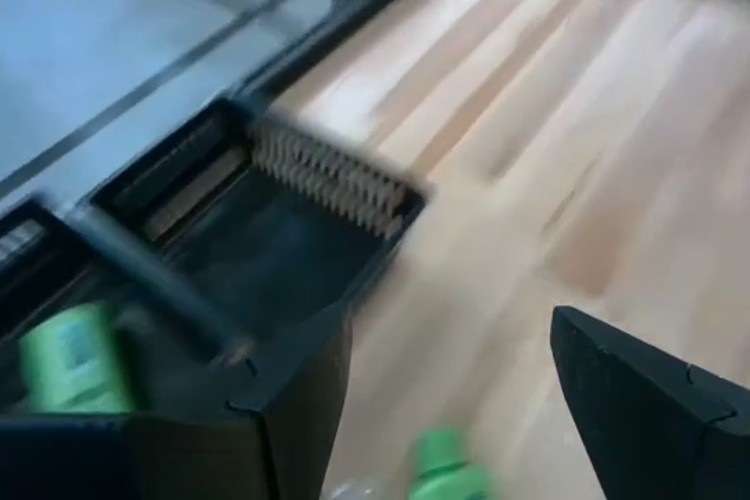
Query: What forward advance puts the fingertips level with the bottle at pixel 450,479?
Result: The bottle at pixel 450,479: 2.0 in.
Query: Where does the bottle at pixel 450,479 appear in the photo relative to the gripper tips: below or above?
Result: In the photo, the bottle at pixel 450,479 is below the gripper tips.
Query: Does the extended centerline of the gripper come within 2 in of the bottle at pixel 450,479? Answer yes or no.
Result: No
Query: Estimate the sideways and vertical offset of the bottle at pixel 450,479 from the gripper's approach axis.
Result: It's 0.3 in to the right and 4.0 in down.
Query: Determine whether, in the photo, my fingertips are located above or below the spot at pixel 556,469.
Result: In the photo, the fingertips are above the spot at pixel 556,469.
